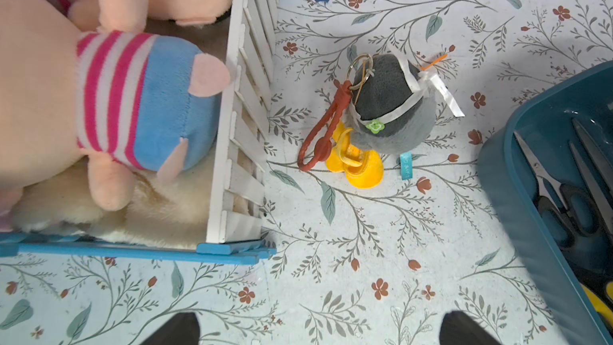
Would you say the dark-blue-handled scissors at column 562, row 211 is left or right of the gripper? Reply in plain English.

Should be right.

From the tips of the fingers, how far is it to the grey plush toy at column 386, row 91? Reply in plain English.

16.1 cm away.

fingertips to the dark-blue-handled scissors at column 562, row 211, forward component along the gripper's pointing direction only? Reply in plain English.

About 14.9 cm along the axis.

